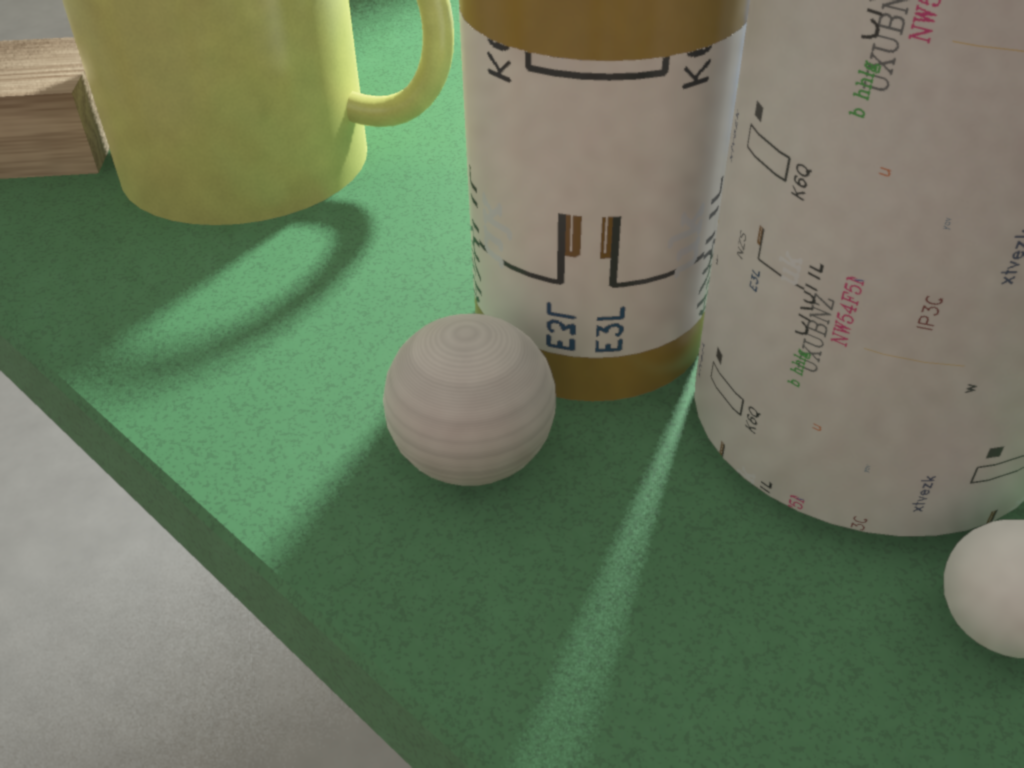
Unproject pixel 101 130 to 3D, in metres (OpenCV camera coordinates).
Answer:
(-0.148, -0.092, 0.355)

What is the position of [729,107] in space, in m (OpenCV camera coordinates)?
(0.048, -0.061, 0.218)

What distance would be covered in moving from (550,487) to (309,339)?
0.087 metres

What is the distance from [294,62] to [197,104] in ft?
0.104

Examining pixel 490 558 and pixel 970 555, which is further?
pixel 490 558

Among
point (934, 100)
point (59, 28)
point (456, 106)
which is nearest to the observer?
point (934, 100)

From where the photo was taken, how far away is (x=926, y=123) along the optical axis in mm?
155

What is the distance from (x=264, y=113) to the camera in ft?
0.990

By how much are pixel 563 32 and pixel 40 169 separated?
0.766 ft

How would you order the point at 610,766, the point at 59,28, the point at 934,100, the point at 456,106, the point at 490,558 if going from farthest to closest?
1. the point at 59,28
2. the point at 456,106
3. the point at 490,558
4. the point at 610,766
5. the point at 934,100

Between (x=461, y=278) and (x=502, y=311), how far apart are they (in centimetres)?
5.1

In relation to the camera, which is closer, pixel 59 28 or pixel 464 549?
pixel 464 549

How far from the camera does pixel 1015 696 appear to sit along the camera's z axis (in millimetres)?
192

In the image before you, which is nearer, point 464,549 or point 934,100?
point 934,100

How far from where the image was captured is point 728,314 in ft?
0.697

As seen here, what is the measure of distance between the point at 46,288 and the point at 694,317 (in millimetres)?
193

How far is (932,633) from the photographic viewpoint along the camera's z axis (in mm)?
202

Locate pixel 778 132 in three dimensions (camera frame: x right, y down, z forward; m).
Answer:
(0.048, -0.045, 0.178)

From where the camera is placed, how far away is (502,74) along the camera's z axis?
0.206 metres

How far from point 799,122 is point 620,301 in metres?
0.073

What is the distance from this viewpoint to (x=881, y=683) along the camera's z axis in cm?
19.4

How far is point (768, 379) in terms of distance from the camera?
0.676ft

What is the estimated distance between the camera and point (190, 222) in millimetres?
323
